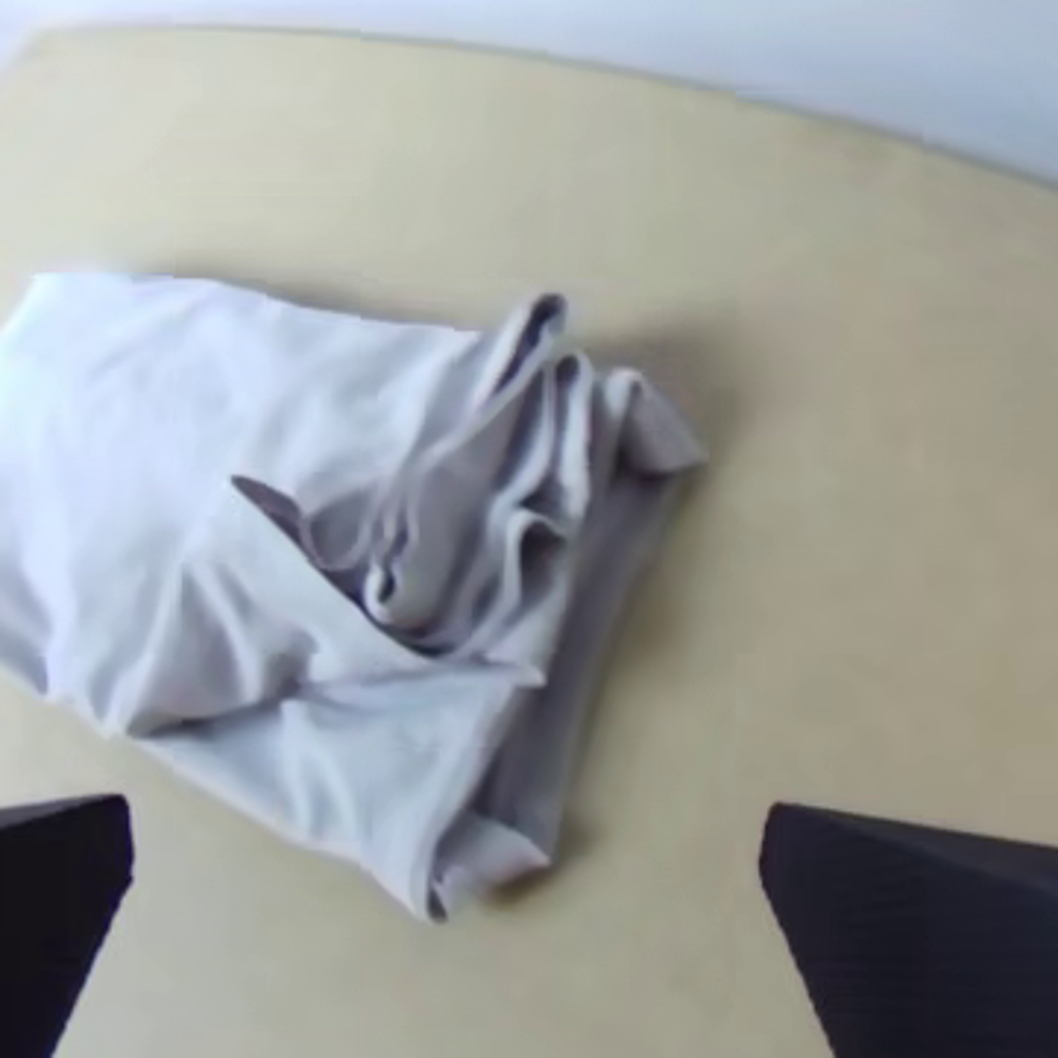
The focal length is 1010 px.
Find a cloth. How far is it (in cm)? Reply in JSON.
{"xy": [282, 517], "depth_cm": 31.8}
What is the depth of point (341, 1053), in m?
0.31
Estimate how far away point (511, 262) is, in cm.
41.8
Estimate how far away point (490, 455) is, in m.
0.33
